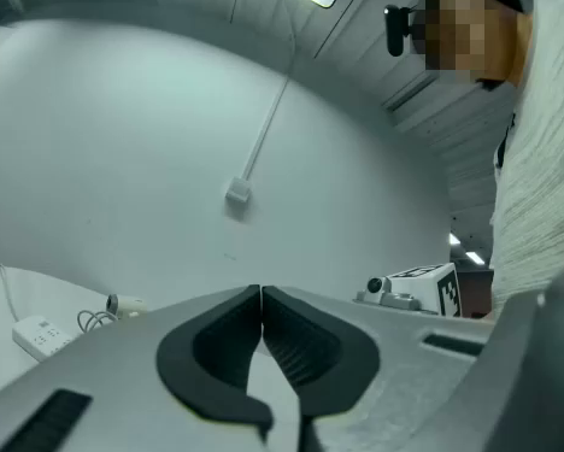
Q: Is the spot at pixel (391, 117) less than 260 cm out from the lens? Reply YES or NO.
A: YES
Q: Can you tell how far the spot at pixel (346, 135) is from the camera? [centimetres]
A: approx. 106.2 cm
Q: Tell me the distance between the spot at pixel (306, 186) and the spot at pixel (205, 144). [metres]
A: approx. 0.529 m
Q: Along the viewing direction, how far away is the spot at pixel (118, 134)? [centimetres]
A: approx. 56.9 cm
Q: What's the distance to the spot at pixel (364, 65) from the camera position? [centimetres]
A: approx. 99.1 cm
